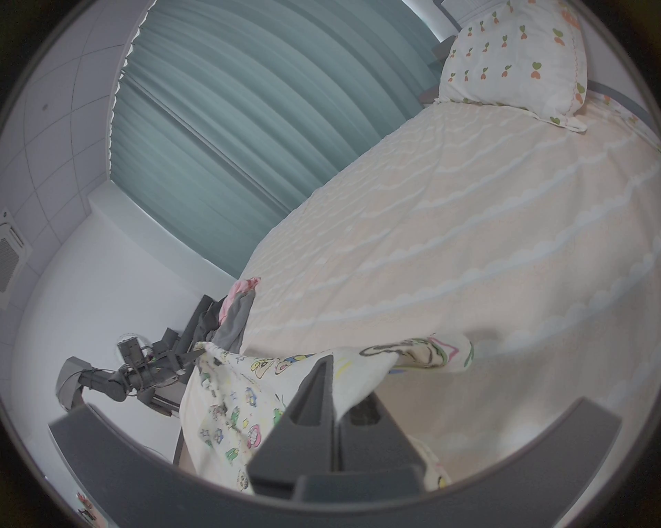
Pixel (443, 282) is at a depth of 18 centimeters.
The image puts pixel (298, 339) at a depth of 31 centimeters.
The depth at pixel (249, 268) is 117 centimeters.
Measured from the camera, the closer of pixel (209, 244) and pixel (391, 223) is pixel (391, 223).
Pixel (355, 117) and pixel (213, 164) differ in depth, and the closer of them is pixel (355, 117).
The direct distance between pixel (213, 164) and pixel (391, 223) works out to 168 centimeters.
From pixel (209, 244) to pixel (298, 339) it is 236 centimeters.
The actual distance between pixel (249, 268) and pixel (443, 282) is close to 120 centimeters.
